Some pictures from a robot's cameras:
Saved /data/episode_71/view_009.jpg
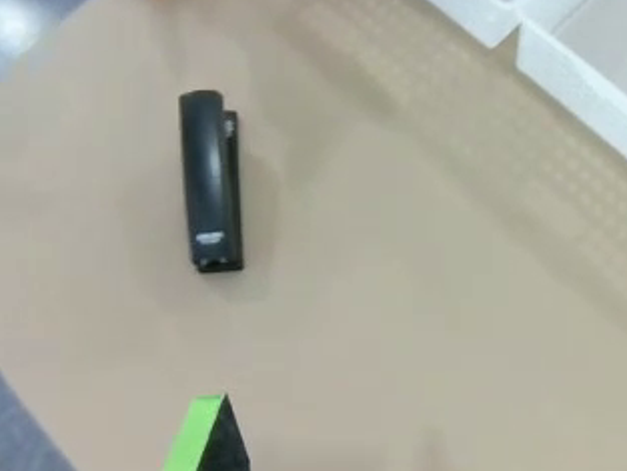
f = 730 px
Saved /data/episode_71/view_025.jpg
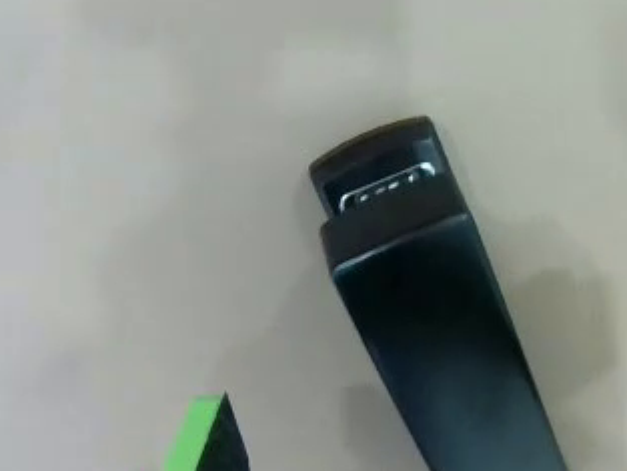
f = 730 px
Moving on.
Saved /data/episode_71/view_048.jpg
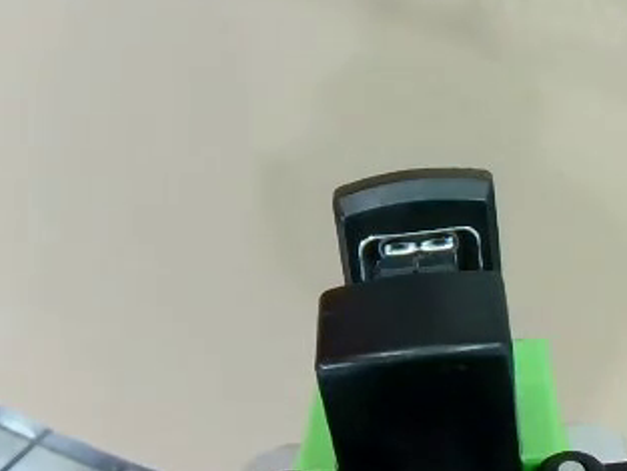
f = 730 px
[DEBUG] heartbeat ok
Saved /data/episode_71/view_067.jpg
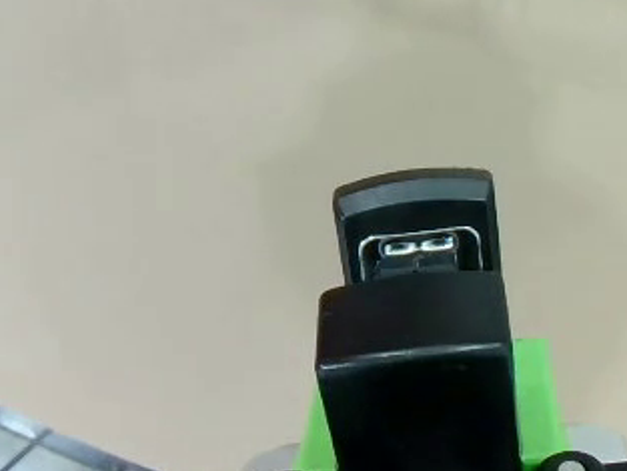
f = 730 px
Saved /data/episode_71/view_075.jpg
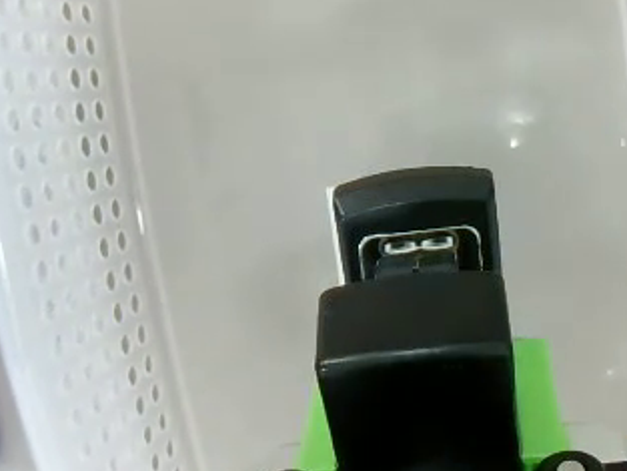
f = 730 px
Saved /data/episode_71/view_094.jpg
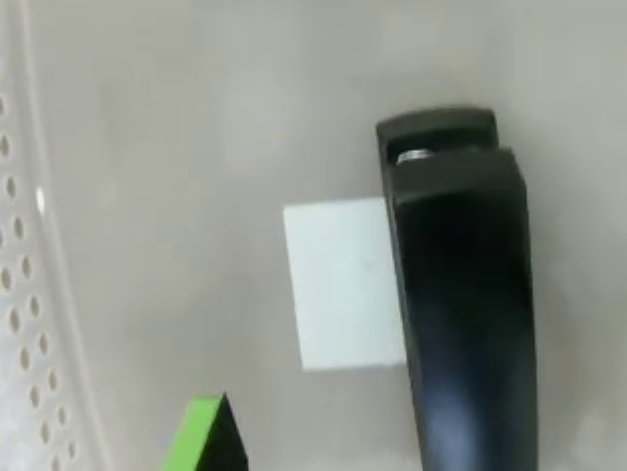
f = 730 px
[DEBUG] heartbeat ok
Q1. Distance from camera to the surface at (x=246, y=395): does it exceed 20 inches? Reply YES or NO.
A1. NO

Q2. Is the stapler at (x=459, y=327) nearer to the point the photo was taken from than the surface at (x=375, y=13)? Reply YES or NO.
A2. YES

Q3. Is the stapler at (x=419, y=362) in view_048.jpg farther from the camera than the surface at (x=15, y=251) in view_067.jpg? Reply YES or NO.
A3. NO

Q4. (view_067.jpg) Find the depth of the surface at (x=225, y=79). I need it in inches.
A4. 15

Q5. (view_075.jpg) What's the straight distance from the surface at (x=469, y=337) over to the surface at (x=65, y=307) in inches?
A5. 7

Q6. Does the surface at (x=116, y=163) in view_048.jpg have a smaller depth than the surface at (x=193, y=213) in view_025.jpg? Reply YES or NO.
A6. NO

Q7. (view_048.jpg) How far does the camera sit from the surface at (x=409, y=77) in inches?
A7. 15

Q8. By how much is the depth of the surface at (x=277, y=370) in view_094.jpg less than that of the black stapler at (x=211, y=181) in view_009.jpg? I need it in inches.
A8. 10

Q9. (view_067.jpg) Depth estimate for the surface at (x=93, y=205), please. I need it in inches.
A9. 17

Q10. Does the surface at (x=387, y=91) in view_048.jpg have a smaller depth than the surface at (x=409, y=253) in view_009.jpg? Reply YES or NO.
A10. YES

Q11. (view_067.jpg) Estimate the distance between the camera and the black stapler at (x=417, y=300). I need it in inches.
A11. 4

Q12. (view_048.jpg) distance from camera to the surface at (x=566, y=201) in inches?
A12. 15

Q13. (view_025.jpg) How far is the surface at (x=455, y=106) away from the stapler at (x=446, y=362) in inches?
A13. 3

